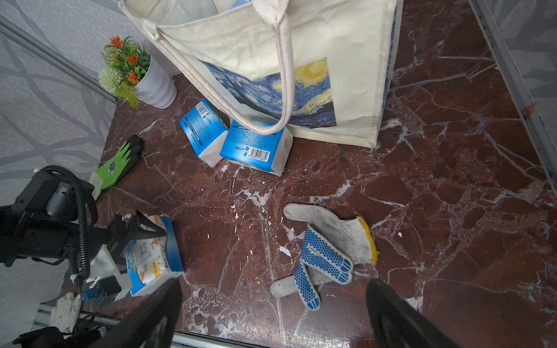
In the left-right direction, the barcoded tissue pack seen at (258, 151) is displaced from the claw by 3.1 centimeters to the left.
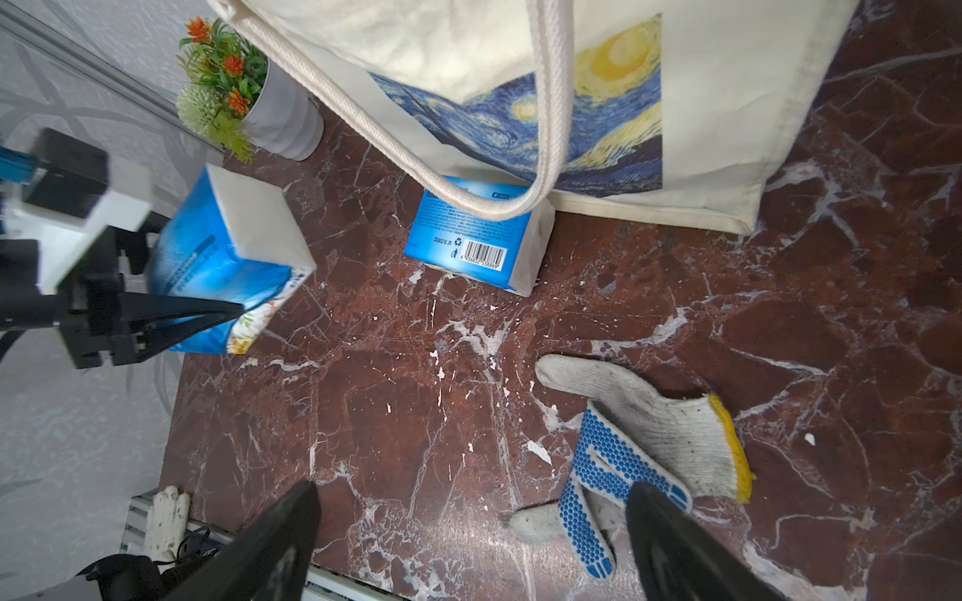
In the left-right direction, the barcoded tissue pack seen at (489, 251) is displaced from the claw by 1.5 centimeters to the right.
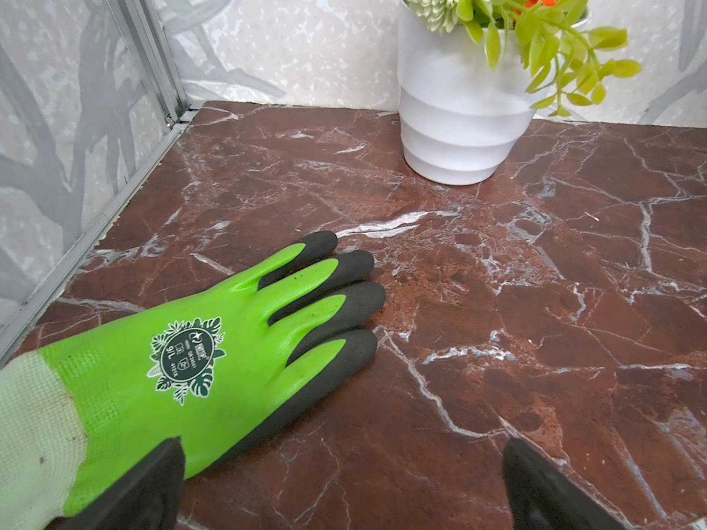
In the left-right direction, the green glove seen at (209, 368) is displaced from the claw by 7.1 centimeters to the left.
